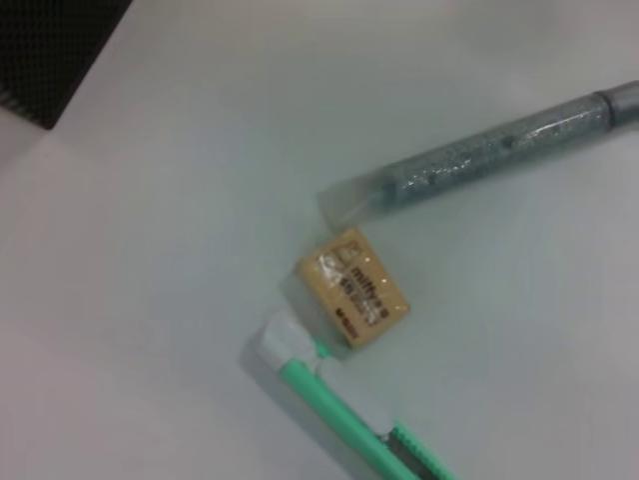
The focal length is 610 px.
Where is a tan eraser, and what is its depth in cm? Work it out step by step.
Position in the image: (346, 277)
Endpoints: (325, 245), (383, 331)
Apparent span = √((383 - 325)² + (331 - 245)²) = 104 px
Actual span ≈ 3.1 cm
Distance = focal length × actual span / apparent span = 610 × 3.1 / 104 = 18.2 cm
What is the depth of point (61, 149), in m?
0.193
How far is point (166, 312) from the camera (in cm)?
18.9
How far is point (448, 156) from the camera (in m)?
0.193
